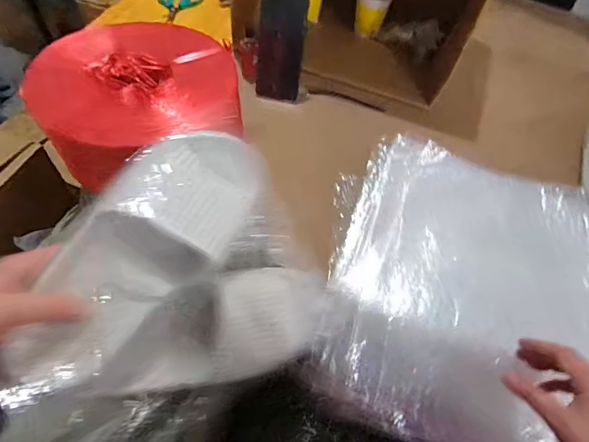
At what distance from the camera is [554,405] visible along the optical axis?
355 mm

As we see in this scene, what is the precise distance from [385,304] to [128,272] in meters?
0.29

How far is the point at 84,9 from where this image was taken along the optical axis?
1.25m

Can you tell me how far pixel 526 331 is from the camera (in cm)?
46.5

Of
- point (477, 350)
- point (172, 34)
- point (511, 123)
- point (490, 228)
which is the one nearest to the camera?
point (477, 350)

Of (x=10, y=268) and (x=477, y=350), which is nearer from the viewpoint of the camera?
(x=10, y=268)

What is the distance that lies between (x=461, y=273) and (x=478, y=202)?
11.7 cm

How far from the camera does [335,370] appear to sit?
18.61 inches

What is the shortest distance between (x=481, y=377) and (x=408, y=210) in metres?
0.23

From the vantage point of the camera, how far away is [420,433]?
0.44 m

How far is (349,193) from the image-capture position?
0.60 meters

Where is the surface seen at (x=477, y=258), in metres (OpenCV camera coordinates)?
(0.244, 0.051, 0.514)

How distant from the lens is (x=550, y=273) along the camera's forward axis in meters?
0.51

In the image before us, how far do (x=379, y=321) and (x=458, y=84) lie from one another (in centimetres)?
45.3

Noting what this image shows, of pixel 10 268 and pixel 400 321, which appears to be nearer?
pixel 10 268

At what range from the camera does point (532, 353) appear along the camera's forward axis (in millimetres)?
417

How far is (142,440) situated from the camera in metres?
0.57

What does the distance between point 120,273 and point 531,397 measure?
0.41 m

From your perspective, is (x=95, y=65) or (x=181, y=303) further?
(x=95, y=65)

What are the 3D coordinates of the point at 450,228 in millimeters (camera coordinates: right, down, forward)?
(217, 11, 538)

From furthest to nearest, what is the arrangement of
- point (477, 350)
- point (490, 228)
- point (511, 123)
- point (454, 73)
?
point (511, 123) > point (454, 73) > point (490, 228) > point (477, 350)

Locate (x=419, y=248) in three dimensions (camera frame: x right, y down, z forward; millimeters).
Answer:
(168, 39, 516)

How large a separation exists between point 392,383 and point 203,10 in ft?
2.75
